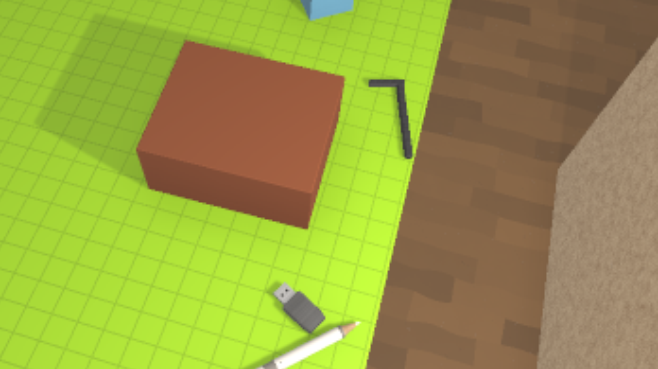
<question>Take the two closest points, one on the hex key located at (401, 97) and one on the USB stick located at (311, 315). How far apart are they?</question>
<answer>15 cm</answer>
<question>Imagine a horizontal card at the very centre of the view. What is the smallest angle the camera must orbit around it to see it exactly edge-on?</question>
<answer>61°</answer>
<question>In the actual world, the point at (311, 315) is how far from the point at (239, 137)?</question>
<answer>14 cm</answer>
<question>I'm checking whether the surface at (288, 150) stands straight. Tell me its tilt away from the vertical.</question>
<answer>90°</answer>
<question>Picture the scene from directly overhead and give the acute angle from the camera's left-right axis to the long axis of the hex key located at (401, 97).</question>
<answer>87°</answer>
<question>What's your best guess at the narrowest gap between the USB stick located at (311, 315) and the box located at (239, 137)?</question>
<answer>5 cm</answer>
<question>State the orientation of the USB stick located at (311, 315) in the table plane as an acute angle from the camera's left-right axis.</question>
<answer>43°</answer>
